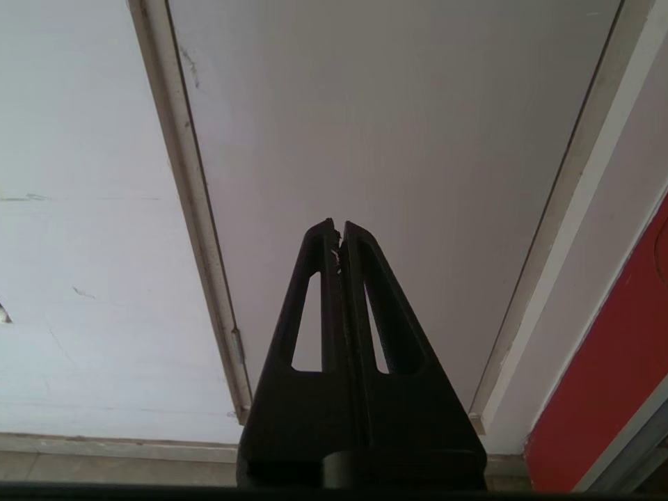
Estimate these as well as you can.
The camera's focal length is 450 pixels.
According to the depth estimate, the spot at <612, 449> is 72.1 cm from the camera.
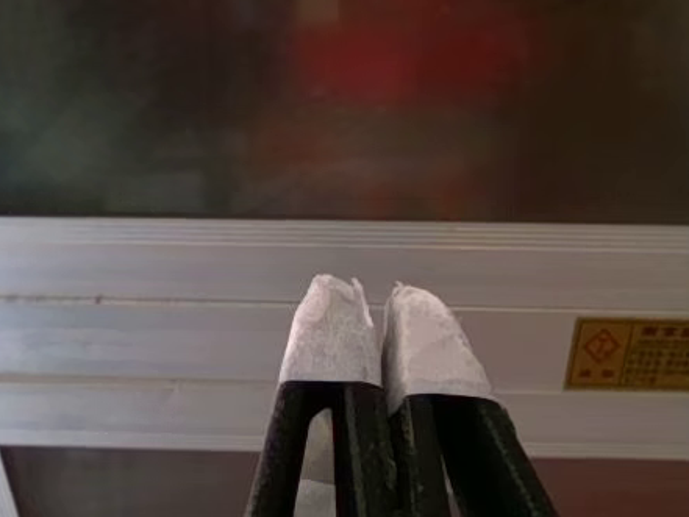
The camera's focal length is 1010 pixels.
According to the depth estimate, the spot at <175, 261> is 36.6 cm from the camera.
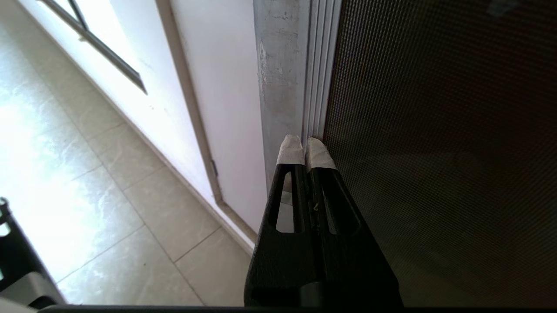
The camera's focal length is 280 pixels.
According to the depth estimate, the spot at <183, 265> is 135.4 cm from the camera.
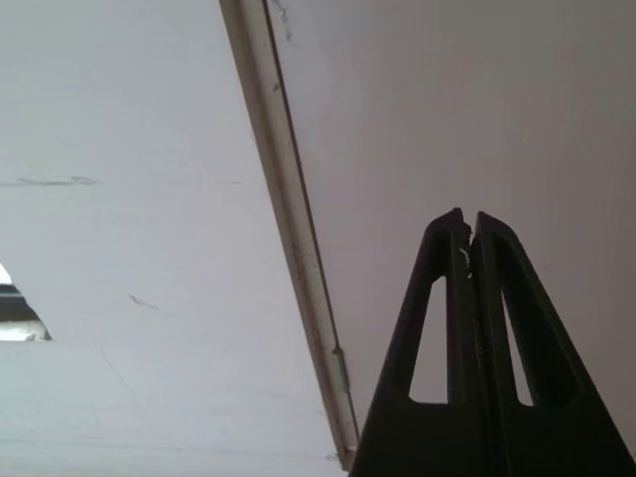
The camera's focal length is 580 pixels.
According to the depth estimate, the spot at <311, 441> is 102.5 cm from the camera.
